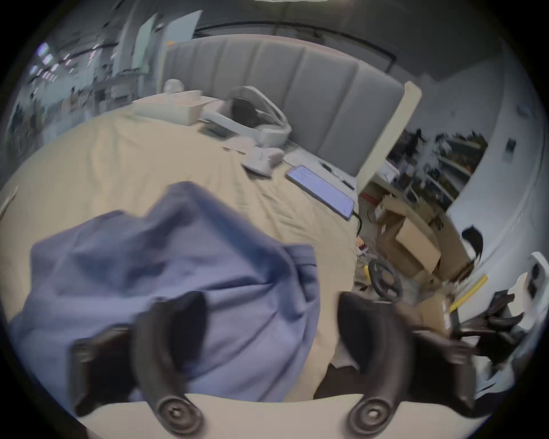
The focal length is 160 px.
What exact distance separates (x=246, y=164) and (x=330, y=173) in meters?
0.253

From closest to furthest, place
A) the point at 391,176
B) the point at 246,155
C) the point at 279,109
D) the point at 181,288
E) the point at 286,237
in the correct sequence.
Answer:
the point at 181,288, the point at 286,237, the point at 246,155, the point at 279,109, the point at 391,176

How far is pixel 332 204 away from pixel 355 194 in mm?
128

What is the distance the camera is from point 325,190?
0.341 metres

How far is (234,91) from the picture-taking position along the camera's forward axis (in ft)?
1.187

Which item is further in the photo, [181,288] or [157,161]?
[157,161]

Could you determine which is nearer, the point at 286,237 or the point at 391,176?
the point at 286,237

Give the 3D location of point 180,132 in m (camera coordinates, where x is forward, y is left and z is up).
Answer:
(0.339, 0.247, 0.230)

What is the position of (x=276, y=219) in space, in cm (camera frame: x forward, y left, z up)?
(23.1, -0.2, 0.1)

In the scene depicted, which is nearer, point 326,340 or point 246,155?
point 326,340

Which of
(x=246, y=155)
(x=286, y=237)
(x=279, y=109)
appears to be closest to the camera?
(x=286, y=237)

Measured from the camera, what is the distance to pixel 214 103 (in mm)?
366

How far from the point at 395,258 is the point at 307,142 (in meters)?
1.295

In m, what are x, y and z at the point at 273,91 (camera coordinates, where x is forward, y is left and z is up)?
(0.417, 0.003, 0.416)

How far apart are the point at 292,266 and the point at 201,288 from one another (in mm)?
75

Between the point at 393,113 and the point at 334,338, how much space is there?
55.6cm

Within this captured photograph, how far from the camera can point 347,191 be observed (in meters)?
0.382

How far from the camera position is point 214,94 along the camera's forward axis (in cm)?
49.1

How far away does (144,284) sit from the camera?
0.097m

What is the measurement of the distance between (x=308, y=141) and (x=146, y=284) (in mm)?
532

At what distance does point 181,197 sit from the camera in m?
0.148

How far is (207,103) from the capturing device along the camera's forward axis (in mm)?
429

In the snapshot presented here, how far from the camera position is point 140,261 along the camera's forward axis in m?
0.098
